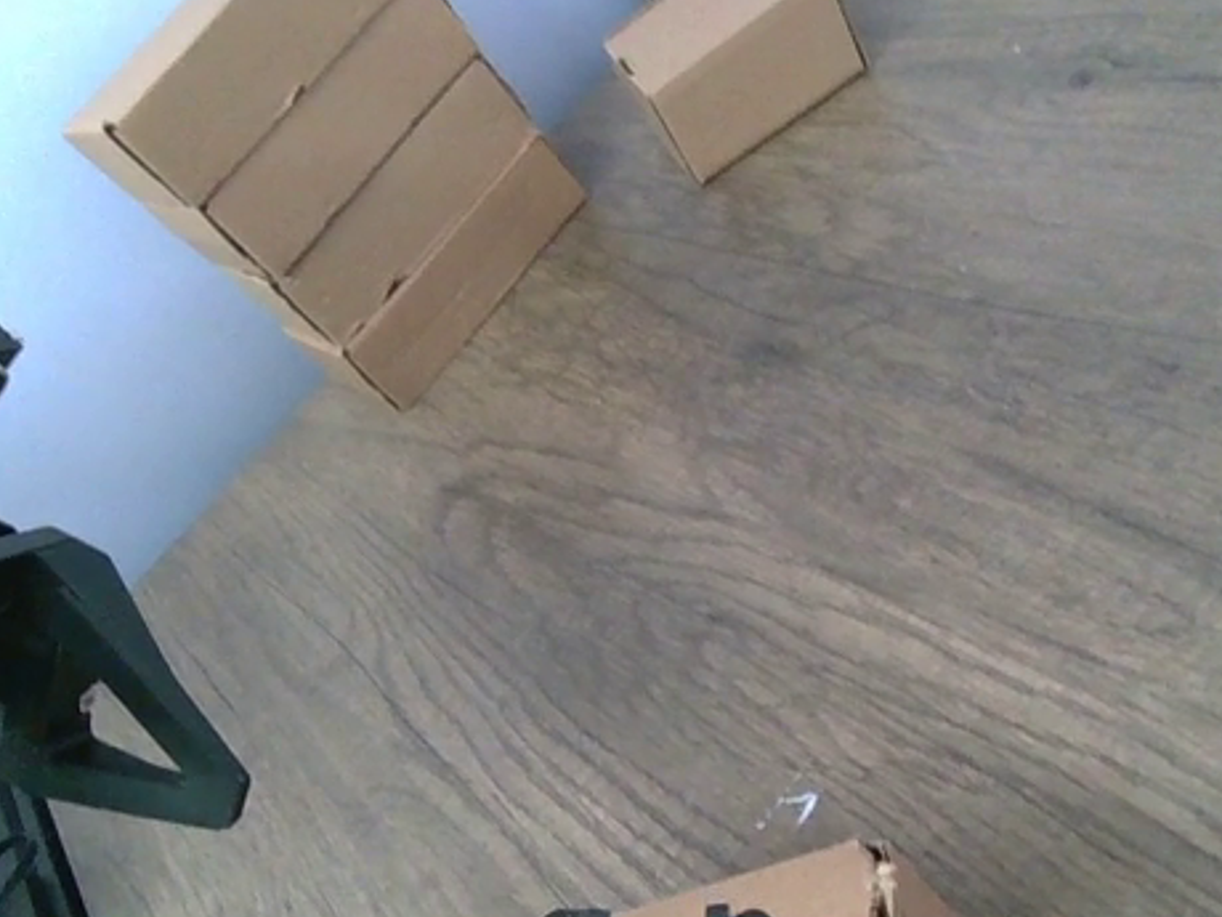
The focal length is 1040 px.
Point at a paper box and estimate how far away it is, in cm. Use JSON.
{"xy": [328, 144], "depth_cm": 55.3}
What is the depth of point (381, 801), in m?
0.46
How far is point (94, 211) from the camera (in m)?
0.65
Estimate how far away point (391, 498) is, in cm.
58.4
